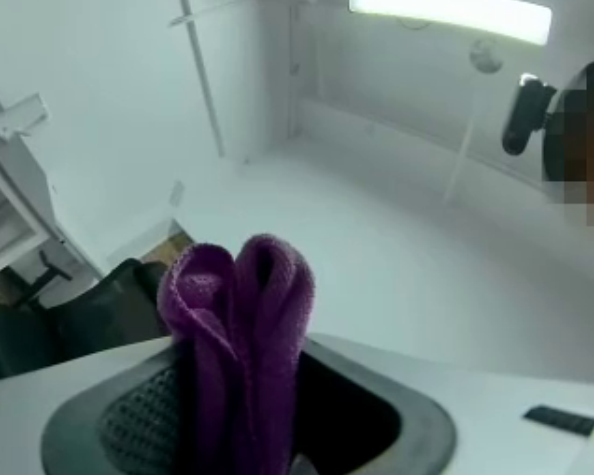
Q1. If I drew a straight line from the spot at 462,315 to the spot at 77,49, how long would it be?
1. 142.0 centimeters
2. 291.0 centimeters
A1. 2

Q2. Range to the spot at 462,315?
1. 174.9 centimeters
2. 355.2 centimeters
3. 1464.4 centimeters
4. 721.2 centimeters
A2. 1

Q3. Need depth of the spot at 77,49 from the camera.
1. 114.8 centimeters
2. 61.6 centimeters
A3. 1

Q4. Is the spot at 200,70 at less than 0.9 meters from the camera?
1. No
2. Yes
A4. 1

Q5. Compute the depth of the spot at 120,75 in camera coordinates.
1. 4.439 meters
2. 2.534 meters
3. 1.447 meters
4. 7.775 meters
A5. 3

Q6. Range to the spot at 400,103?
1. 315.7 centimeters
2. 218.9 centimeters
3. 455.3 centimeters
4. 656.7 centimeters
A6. 2

